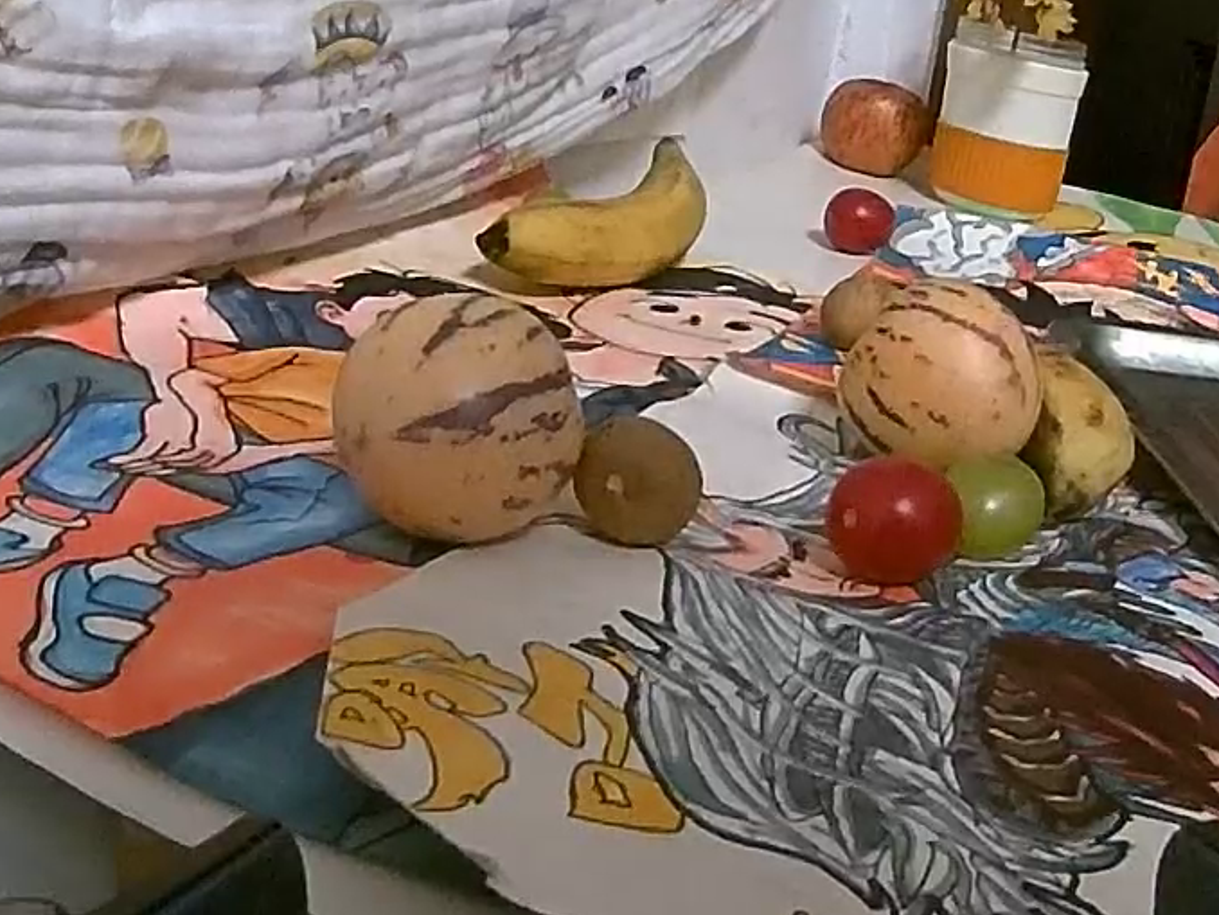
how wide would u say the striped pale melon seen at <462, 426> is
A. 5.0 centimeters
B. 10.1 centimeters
A.
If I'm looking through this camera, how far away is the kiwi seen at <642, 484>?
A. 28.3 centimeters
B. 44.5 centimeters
A.
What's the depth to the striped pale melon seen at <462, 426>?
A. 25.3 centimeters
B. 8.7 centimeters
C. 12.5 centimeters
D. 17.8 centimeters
A.
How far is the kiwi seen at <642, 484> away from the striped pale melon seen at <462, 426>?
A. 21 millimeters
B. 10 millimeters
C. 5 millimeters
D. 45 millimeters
D.
